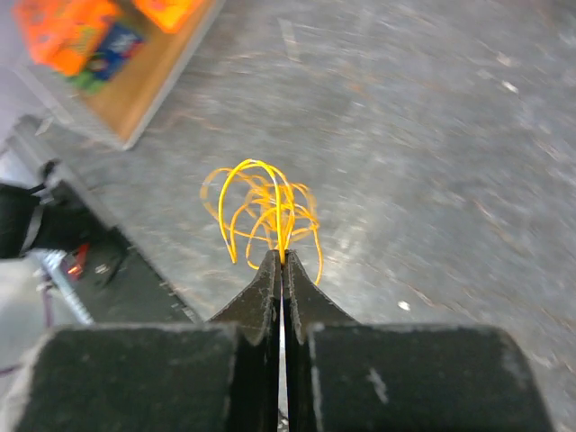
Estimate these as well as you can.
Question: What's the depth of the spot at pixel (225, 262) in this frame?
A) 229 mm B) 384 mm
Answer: B) 384 mm

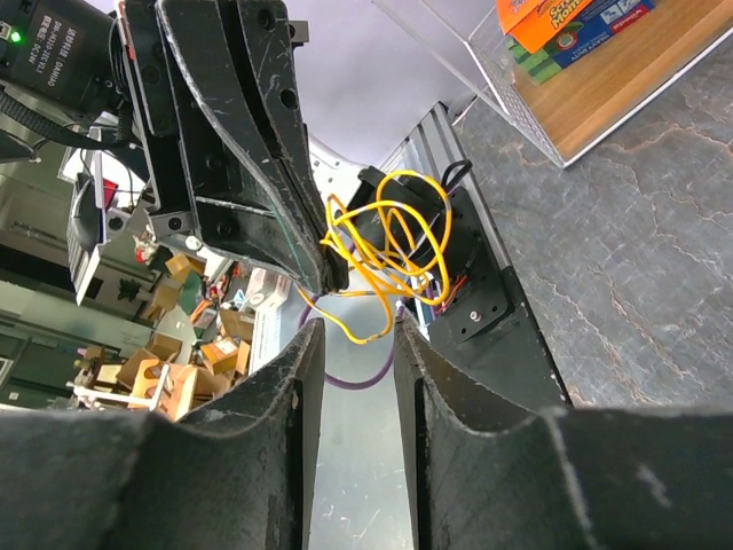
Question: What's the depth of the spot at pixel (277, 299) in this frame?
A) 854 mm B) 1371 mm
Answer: A) 854 mm

